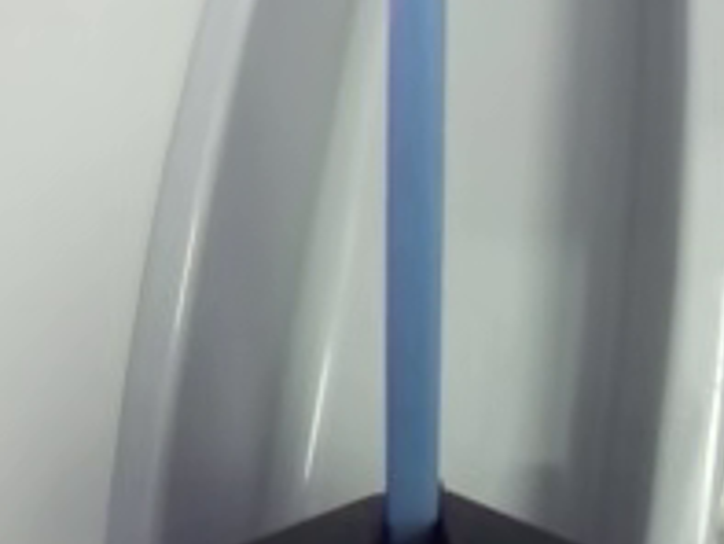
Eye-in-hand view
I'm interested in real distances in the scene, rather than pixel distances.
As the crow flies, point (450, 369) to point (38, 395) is 10 cm.
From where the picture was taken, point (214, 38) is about 14 cm away.
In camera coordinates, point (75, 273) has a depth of 20 cm.
